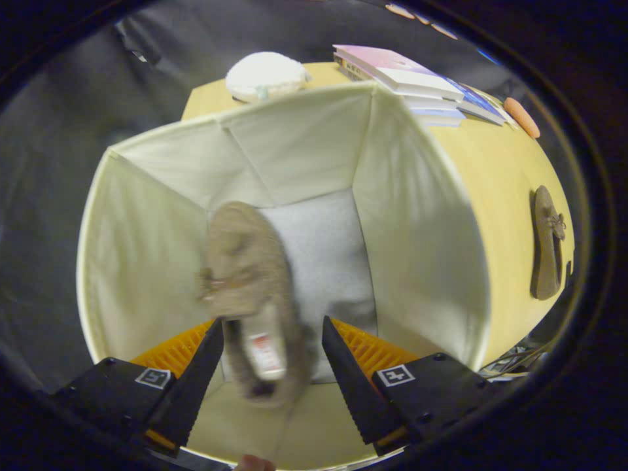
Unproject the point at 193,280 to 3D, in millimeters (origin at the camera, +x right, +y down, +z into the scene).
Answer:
(-124, 53, 193)

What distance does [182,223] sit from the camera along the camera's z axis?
0.19 metres

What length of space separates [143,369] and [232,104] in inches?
18.53

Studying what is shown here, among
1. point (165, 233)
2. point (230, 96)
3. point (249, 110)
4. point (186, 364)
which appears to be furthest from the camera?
point (230, 96)

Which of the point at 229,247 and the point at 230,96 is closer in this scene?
the point at 229,247

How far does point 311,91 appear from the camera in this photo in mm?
98

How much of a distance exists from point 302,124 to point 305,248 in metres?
0.15

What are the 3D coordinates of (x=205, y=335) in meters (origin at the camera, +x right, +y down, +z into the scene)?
(-0.065, 0.071, 0.106)

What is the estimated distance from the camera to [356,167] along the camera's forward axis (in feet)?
0.65

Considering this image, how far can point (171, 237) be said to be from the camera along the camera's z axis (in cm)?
17.2

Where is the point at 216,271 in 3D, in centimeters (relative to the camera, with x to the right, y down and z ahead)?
(-9.2, 4.0, 18.8)

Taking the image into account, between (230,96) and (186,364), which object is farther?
(230,96)

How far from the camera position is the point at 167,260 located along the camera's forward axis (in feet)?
0.53

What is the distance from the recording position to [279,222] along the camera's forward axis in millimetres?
246

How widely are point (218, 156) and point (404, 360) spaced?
0.19 meters

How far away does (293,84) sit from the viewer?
0.28 metres

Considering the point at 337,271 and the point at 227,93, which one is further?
the point at 227,93

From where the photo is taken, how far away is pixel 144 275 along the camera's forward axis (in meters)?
0.13

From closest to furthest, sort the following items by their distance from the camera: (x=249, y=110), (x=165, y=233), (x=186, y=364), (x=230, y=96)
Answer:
(x=186, y=364)
(x=249, y=110)
(x=165, y=233)
(x=230, y=96)

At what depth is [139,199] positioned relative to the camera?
13.3 centimetres

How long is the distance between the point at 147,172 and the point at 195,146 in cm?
5.9

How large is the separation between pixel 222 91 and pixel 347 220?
17.94 inches

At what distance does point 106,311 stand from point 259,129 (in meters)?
0.18
